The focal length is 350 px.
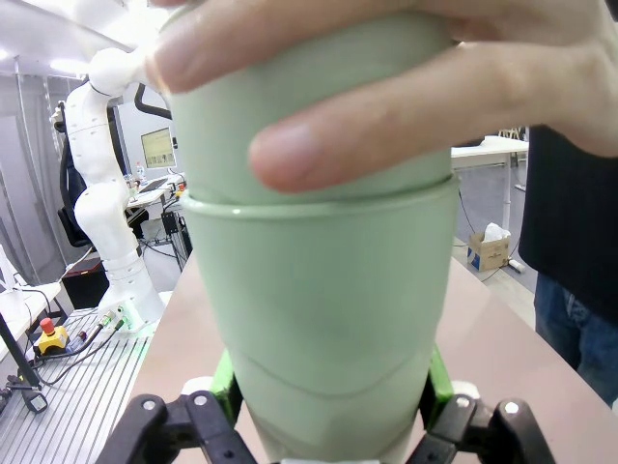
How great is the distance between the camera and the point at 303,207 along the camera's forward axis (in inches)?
2.44

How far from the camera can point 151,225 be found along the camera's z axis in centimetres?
255.9

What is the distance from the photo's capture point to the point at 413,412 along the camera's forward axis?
0.330 ft

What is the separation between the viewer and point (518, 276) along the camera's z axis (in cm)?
202.0

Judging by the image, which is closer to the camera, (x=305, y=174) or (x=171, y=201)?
(x=305, y=174)

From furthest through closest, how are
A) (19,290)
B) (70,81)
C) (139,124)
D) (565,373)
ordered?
(70,81) > (139,124) > (19,290) > (565,373)

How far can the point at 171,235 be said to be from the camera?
2500mm

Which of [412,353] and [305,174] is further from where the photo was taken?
[412,353]

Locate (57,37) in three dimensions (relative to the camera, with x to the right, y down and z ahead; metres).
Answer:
(-2.933, -2.421, 2.705)

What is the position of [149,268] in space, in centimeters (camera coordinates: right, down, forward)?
(-122.5, 17.5, 244.8)

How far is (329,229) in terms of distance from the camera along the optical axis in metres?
0.063

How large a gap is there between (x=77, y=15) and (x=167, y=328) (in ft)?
12.704

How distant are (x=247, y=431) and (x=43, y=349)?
779mm

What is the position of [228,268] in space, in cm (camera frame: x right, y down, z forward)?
(-1.7, 0.5, 7.3)

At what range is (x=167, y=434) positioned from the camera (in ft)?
0.273

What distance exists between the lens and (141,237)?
2.548m

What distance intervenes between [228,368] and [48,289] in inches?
47.45

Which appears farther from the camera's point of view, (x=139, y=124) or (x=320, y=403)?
(x=139, y=124)

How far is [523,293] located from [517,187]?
8.267ft

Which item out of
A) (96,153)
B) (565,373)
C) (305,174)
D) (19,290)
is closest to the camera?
(305,174)

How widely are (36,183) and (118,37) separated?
2184 mm

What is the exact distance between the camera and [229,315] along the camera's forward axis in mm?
82

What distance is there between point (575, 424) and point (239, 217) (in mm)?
421
